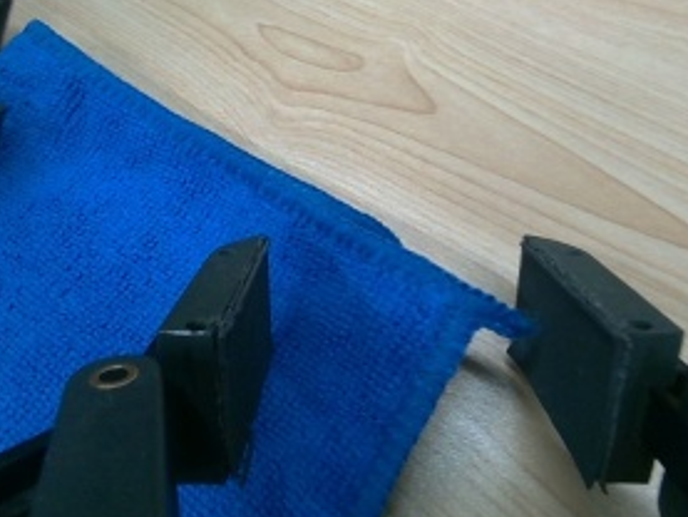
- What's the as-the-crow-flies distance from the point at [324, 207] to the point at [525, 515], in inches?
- about 2.7 inches
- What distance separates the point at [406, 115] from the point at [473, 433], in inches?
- about 3.1 inches
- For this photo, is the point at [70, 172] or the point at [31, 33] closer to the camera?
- the point at [70, 172]
